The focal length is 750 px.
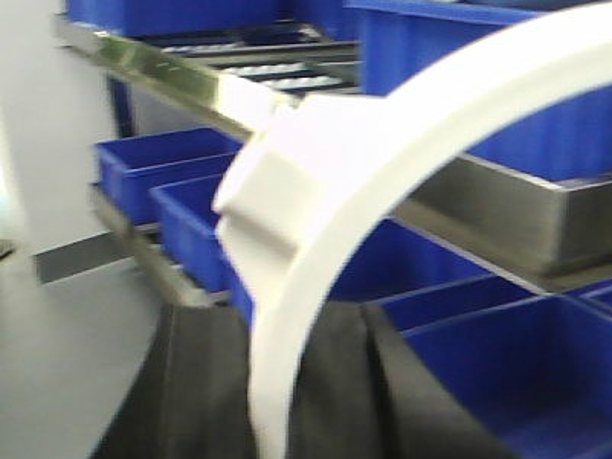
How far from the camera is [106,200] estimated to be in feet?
7.51

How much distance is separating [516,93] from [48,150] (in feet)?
8.34

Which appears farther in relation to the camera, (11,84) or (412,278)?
(11,84)

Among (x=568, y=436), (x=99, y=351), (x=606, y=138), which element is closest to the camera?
(x=606, y=138)

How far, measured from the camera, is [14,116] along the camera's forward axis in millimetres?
2362

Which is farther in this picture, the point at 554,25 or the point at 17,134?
the point at 17,134

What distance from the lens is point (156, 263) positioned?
76.99 inches

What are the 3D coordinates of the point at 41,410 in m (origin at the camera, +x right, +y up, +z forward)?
(-0.708, -0.485, 2.066)

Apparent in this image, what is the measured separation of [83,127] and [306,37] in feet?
3.20

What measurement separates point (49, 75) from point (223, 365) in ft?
8.05

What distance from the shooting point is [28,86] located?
233.9cm

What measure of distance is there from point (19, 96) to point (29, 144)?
0.16m

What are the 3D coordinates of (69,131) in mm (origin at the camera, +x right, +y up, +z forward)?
(-786, 323, 2466)

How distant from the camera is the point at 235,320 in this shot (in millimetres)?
105

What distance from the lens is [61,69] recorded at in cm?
236.5

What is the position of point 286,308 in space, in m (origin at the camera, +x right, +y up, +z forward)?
(-0.002, -0.009, 0.091)

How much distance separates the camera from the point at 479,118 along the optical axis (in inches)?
3.47

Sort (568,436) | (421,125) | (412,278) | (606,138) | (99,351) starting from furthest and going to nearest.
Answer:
(99,351)
(412,278)
(568,436)
(606,138)
(421,125)

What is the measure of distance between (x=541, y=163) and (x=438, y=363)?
2.020 ft

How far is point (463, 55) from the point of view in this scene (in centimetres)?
9.8

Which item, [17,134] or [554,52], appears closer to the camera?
[554,52]

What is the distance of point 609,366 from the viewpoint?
136.4 centimetres

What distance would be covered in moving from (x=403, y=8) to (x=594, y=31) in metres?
0.78
